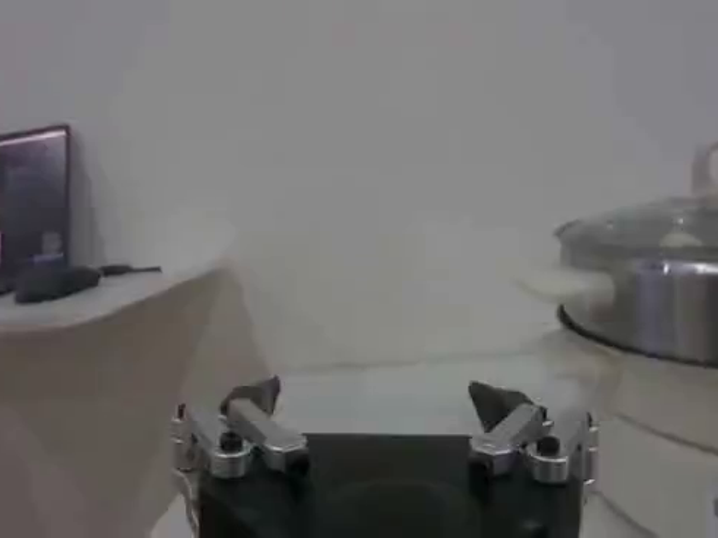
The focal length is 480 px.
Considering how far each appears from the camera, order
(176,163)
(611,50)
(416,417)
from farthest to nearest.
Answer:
(176,163), (611,50), (416,417)

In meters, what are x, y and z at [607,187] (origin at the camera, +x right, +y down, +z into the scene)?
(0.342, -0.112, 0.665)

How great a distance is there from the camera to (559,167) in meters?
0.671

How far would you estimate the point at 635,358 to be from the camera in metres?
0.317

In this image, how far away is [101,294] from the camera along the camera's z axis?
21.43 inches

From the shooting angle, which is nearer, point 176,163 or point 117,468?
point 176,163

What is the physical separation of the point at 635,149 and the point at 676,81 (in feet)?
0.307

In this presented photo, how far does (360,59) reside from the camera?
68.6cm

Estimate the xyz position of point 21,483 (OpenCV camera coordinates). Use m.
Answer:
(-0.619, 0.392, 0.868)

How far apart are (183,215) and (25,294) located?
274mm

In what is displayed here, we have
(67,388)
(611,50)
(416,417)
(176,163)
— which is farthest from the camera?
(67,388)

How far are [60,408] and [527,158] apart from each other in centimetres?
87.4

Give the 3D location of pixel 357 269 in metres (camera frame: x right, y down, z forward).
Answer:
(-0.002, 0.001, 0.739)

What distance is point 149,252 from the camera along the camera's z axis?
0.783m

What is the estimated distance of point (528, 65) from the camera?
658mm

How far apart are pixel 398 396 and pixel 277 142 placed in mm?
408

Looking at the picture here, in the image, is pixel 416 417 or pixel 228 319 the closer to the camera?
pixel 416 417

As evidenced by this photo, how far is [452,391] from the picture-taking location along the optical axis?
63.3 cm

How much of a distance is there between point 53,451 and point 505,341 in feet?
2.649

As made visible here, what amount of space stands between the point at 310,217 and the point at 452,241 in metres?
0.216

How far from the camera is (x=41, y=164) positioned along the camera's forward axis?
29.68 inches

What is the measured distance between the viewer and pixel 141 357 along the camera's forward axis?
804 millimetres
